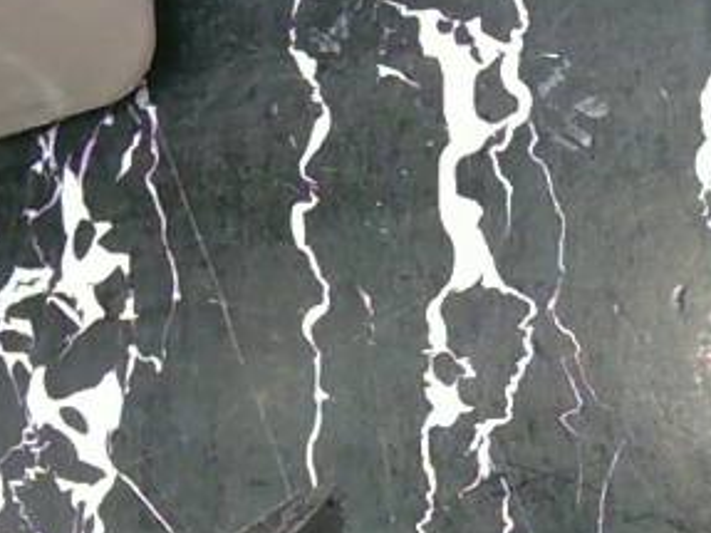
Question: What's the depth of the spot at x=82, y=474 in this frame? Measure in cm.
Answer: Approximately 26 centimeters.

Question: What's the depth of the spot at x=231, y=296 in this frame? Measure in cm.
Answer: Approximately 25 centimeters.

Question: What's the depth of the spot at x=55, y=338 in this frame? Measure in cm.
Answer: Approximately 27 centimeters.

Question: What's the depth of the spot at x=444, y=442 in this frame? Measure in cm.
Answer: Approximately 22 centimeters.

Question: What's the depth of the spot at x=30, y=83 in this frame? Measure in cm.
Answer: Approximately 25 centimeters.

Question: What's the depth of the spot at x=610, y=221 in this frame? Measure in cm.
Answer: Approximately 21 centimeters.

